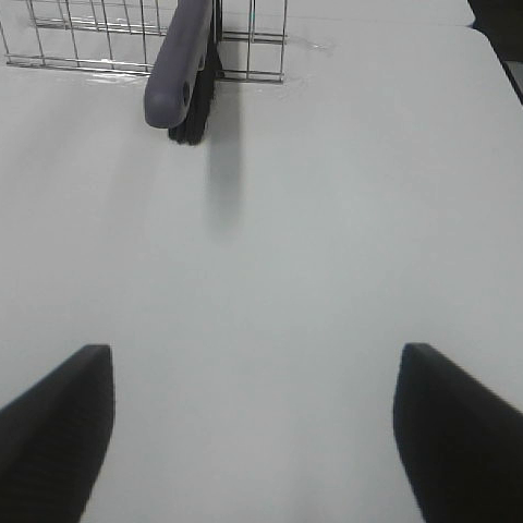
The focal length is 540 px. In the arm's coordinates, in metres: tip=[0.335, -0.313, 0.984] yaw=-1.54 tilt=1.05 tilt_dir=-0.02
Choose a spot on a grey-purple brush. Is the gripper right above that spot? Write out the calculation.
Grey-purple brush: at (180, 71)
Spot straight below the gripper: below the image
Error right in the image ≈ -0.036 m
Error up in the image ≈ 0.270 m
Image right, in the arm's axes = (cos(yaw), sin(yaw)) = (cos(-1.54), sin(-1.54)) = (0.031, -1.000)
Image up, in the arm's axes = (-sin(yaw), cos(yaw)) = (1.000, 0.031)
Move = error right · image right + error up · image up = -0.036 · (0.031, -1.000) + 0.270 · (1.000, 0.031) = (0.269, 0.044) m
Target = tip + move = (0.335, -0.313) + (0.269, 0.044) = (0.604, -0.269) m
Length of the move = √(0.269² + 0.044²) = 0.273 m
Lined up (within 0.02 m)? 0.273 ≥ 0.02, so no
